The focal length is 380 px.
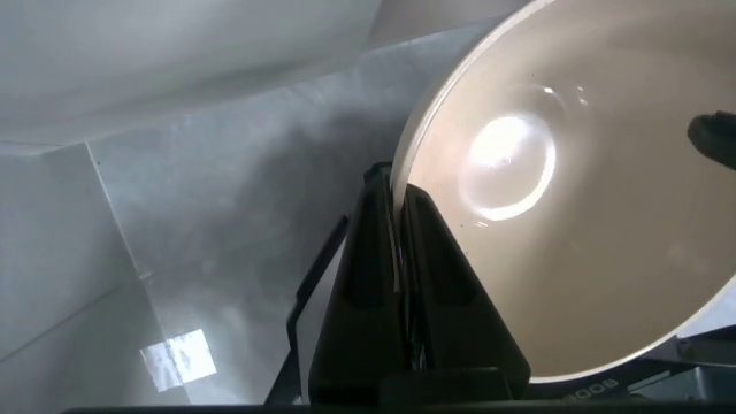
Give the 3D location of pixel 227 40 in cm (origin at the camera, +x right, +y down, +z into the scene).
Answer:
(-9.7, -11.7, 25.5)

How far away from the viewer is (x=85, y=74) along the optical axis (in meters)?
0.238

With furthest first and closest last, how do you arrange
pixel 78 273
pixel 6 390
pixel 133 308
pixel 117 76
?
1. pixel 133 308
2. pixel 78 273
3. pixel 6 390
4. pixel 117 76

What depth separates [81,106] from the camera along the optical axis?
29.9 centimetres

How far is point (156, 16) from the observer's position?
0.633 ft

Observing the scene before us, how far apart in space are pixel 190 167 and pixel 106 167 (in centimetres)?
12.8

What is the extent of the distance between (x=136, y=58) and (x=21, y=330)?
0.381 meters

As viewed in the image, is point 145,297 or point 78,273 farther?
point 145,297

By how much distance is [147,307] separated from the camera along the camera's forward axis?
63.3 centimetres

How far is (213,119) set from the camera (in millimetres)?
609

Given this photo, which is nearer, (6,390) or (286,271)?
(6,390)

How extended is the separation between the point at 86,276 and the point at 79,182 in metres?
0.145

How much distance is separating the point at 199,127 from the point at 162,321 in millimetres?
342

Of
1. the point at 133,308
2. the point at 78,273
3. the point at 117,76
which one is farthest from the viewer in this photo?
the point at 133,308

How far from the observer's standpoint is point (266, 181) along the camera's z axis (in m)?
0.636

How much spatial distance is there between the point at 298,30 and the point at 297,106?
355 millimetres

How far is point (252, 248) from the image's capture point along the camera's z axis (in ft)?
2.132

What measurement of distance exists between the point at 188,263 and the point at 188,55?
0.464 metres

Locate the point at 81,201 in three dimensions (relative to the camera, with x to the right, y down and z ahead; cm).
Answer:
(-43.3, -1.4, 55.8)

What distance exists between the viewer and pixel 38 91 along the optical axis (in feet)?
0.802

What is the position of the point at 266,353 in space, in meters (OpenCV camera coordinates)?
(-0.187, 0.262, 0.685)

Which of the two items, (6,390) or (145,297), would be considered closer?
(6,390)

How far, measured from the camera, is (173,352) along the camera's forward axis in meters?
0.670
